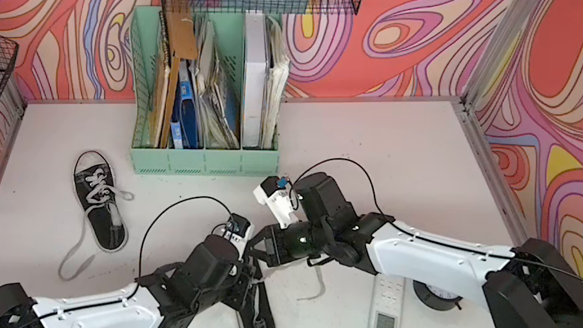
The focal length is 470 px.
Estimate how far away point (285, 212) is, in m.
0.807
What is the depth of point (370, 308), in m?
0.884
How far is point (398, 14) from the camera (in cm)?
108.8
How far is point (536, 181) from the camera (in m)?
1.015
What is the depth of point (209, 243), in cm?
67.8
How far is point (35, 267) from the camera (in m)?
0.939
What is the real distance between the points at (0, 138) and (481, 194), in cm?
115.4
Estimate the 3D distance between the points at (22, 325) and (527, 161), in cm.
105.1
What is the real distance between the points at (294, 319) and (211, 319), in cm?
15.3
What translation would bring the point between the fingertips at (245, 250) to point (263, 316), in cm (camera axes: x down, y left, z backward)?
11.4, -3.0, 1.7
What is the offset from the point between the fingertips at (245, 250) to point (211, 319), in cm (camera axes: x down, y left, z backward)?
13.1, 6.3, -1.5
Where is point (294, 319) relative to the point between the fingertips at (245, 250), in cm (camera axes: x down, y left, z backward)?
13.0, -9.0, -1.5
